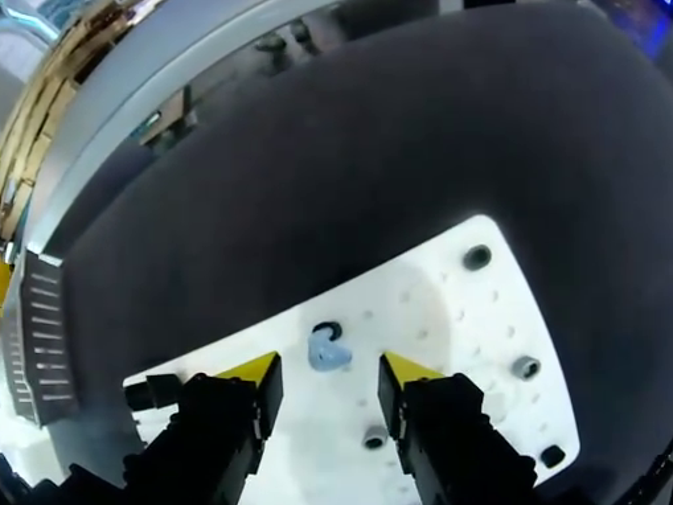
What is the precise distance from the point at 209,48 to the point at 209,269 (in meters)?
0.34

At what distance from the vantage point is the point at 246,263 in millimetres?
167

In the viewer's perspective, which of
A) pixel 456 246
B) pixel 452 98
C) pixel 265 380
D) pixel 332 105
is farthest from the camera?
pixel 332 105

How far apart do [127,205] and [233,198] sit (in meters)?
0.15

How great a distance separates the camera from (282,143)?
18.2 cm

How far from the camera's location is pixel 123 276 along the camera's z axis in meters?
0.20

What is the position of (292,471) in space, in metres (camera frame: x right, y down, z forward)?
(-0.026, 0.126, 0.123)

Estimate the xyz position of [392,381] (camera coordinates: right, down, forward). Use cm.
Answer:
(1.9, 4.5, 9.0)

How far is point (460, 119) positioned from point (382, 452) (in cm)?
19.7

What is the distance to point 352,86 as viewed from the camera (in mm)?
179

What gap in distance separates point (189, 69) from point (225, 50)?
0.06 metres

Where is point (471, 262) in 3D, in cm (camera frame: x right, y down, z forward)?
(6.5, 0.5, 12.4)

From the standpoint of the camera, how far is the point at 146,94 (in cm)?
31.1

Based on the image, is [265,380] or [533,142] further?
[533,142]

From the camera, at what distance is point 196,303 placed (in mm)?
172

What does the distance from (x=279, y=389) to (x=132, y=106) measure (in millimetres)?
474

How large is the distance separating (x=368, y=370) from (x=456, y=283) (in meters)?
0.06

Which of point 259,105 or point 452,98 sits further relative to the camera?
point 259,105

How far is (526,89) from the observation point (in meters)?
0.14

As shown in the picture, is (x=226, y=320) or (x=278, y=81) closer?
(x=226, y=320)

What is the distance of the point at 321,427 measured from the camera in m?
0.13

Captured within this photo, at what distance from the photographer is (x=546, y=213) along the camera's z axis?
123 mm

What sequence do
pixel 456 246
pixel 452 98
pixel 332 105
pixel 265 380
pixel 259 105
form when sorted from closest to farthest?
1. pixel 265 380
2. pixel 456 246
3. pixel 452 98
4. pixel 332 105
5. pixel 259 105
